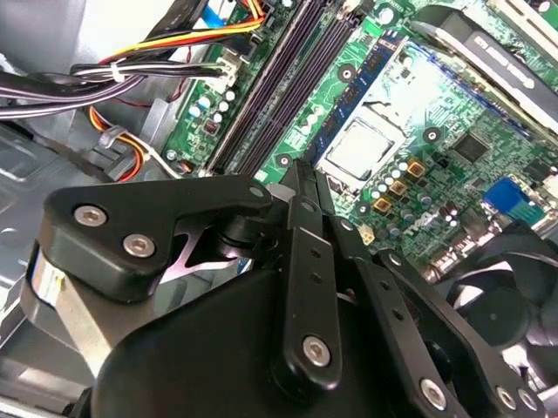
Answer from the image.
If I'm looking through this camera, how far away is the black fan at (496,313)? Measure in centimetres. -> Roughly 19.7 cm
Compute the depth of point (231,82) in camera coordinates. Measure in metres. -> Roughly 0.211 m
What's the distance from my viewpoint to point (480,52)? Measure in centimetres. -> Roughly 14.8 cm
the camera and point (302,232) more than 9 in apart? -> No
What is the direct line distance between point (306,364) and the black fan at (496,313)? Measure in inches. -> Roughly 7.3 in
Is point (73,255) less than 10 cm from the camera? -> Yes
